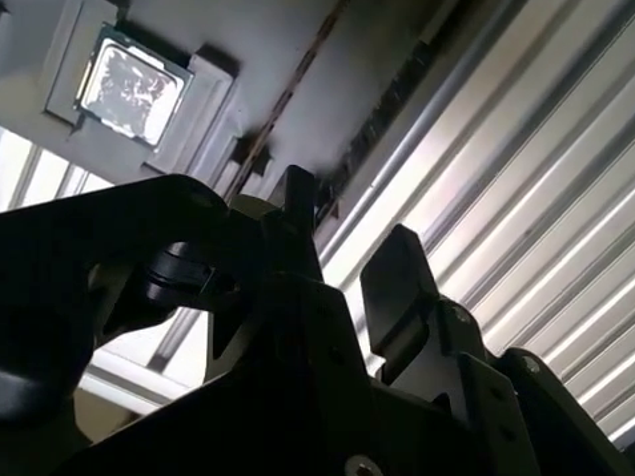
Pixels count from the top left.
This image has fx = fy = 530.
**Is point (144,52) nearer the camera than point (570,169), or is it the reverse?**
Point (144,52).

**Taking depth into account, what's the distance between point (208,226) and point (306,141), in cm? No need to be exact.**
Roughly 13 cm.

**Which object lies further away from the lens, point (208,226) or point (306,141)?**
Point (306,141).

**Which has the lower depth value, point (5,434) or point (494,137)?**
Point (5,434).

